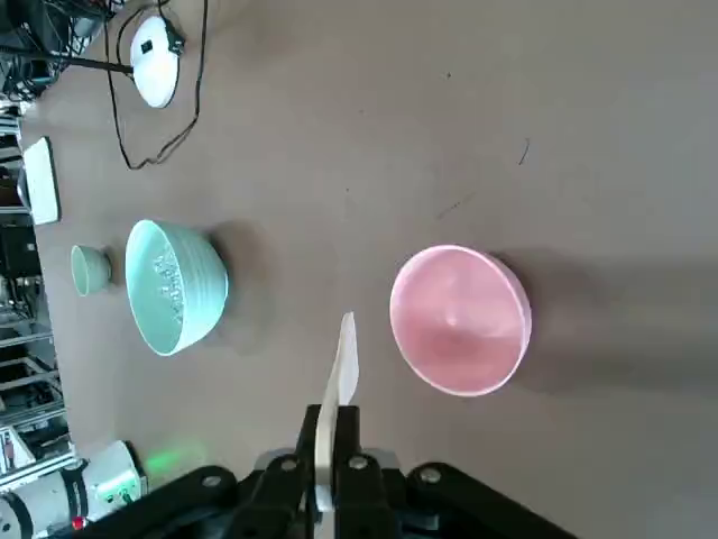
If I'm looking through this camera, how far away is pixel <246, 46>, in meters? Approx. 0.559 meters
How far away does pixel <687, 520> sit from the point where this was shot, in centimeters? Approx. 29.9 centimeters
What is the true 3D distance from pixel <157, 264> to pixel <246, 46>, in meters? Approx. 0.359 meters
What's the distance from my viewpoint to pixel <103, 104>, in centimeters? Approx. 91.1 centimeters
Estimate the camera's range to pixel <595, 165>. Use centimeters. Approx. 30.7 centimeters
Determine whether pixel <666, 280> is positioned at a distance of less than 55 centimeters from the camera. Yep
